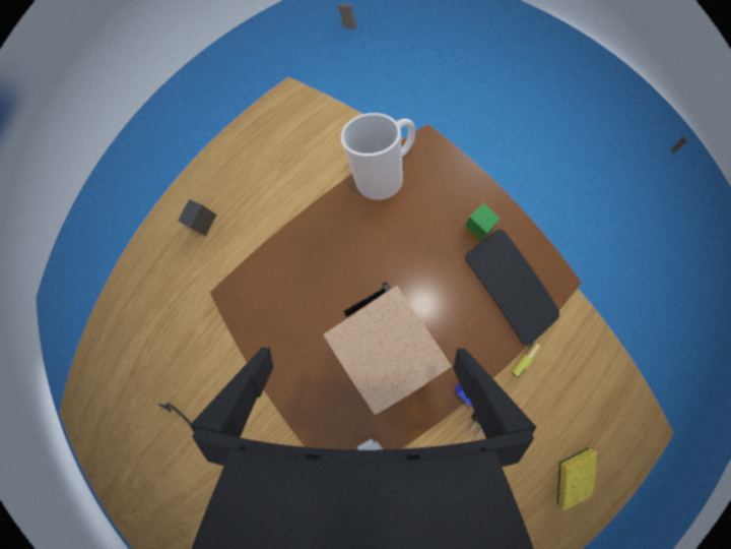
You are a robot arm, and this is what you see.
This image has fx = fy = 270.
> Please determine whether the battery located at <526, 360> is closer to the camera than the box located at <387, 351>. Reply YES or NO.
NO.
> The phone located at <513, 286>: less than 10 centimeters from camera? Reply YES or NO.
NO.
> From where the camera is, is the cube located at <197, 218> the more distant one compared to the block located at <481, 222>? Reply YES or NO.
YES.
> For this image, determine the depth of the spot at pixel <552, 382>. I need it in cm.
About 28.4 centimeters.
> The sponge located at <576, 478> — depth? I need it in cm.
About 21.7 centimeters.
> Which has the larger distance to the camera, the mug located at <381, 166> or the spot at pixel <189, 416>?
The spot at pixel <189, 416>.
